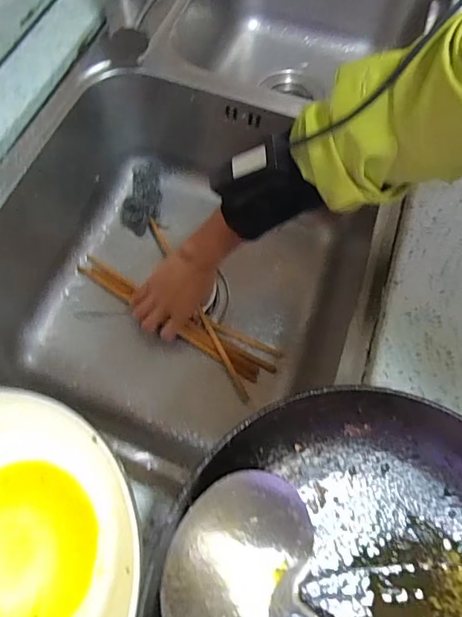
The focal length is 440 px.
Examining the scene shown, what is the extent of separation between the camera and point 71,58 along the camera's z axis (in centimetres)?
45.9

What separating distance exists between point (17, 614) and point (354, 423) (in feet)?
0.80

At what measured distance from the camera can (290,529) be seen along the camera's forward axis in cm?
31.9

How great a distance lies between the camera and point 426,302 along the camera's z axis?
0.38 meters

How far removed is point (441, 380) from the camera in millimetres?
363

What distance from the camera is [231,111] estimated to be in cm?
50.2

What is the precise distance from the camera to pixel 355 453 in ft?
1.10

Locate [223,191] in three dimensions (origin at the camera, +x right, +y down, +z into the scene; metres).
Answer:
(-0.006, -0.101, 0.361)

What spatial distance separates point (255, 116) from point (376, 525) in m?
0.41

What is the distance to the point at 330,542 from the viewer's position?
32.5 centimetres

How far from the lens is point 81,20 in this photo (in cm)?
47.3

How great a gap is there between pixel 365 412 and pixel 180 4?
1.708 ft

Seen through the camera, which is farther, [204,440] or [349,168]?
[204,440]

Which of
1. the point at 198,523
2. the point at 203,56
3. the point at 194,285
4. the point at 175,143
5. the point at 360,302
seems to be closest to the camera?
the point at 198,523

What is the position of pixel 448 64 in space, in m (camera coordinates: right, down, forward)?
(0.122, -0.137, 0.231)

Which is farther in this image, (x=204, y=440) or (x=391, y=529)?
(x=204, y=440)

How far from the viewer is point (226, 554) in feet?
1.01

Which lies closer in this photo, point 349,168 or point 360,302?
point 349,168

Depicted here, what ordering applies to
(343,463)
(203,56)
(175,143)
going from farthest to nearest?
(203,56)
(175,143)
(343,463)

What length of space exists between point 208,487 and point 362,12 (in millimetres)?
720

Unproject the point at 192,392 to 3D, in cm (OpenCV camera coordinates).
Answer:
(-4.9, 9.7, 56.7)

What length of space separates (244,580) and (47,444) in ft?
0.51

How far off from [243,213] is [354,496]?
23.3 cm
